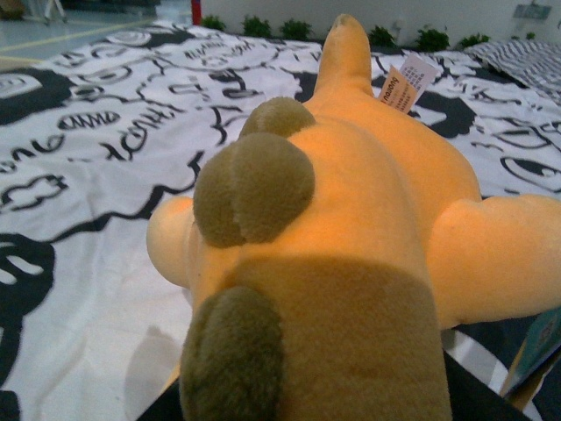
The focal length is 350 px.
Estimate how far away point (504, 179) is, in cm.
40.7
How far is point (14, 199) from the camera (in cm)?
32.3
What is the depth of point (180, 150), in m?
0.44
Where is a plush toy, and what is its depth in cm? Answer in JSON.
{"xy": [320, 246], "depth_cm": 5.6}
